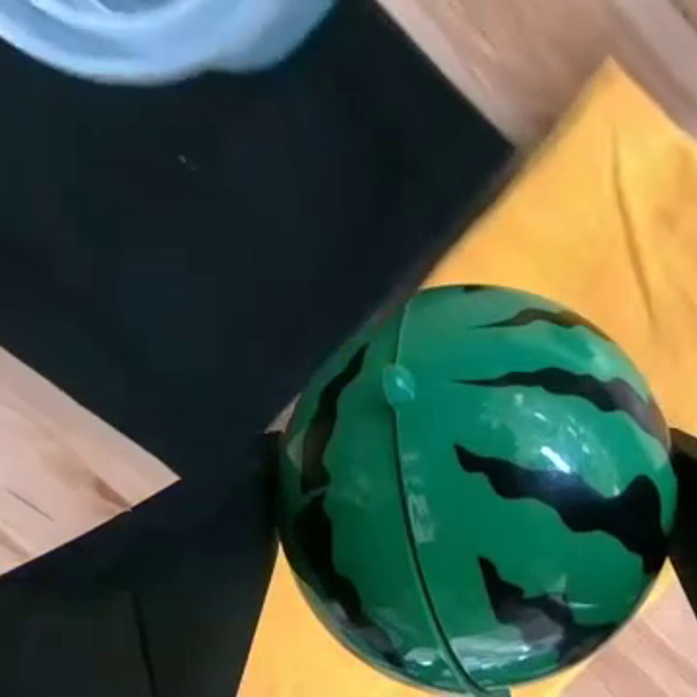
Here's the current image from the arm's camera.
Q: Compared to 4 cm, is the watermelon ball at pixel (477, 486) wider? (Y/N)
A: Y
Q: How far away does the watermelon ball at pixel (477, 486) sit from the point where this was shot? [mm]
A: 75 mm
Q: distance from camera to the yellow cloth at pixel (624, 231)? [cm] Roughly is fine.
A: 16 cm
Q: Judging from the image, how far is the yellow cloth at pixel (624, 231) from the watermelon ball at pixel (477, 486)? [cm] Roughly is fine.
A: 11 cm
